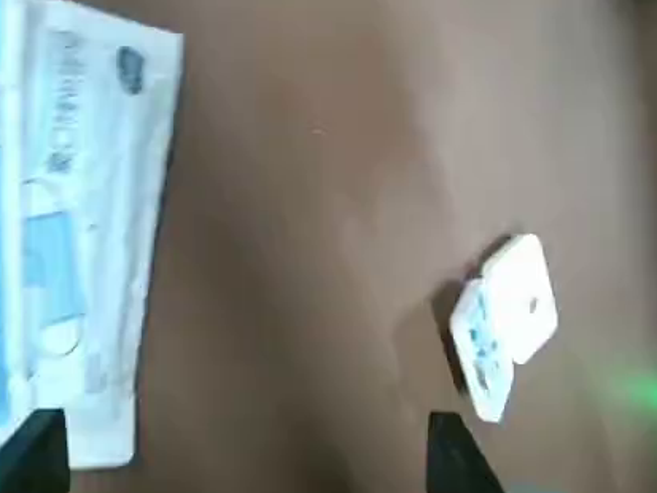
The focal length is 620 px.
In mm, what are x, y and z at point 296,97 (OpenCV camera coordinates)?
(-22, -101, 414)

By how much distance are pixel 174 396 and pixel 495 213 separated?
0.34 metres

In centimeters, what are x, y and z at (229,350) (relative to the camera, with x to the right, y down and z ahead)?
(-6.4, 6.7, 39.8)

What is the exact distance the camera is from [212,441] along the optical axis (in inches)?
15.56

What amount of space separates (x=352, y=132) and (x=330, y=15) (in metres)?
0.08

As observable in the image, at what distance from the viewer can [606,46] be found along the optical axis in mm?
686

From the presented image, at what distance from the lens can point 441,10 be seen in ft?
1.65

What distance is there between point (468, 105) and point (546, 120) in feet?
0.41

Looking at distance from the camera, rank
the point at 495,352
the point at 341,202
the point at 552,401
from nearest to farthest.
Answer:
the point at 341,202 < the point at 495,352 < the point at 552,401

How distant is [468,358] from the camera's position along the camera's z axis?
0.52 meters

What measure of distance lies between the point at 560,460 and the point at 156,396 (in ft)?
1.65

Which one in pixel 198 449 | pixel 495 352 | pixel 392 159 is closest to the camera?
pixel 198 449

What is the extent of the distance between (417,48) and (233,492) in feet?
1.16

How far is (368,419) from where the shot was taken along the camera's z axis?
489 millimetres

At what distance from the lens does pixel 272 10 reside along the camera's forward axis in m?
0.39

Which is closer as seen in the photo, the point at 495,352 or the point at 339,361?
the point at 339,361

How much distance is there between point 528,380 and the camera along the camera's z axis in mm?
639

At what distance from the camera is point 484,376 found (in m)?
0.54

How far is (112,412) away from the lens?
13.34 inches

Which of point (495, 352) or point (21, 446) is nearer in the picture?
point (21, 446)

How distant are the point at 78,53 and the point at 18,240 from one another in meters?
0.10

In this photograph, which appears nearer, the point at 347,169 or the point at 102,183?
the point at 102,183

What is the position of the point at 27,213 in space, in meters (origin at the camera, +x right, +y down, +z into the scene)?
(-0.147, -0.016, 0.291)
